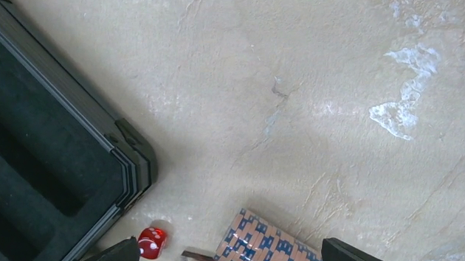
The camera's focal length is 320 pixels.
To fit around the red die located at <152, 238>, the fingers should spread 0.8 inches.
In camera coordinates, the red die located at <152, 238> has a depth of 9.2 inches.
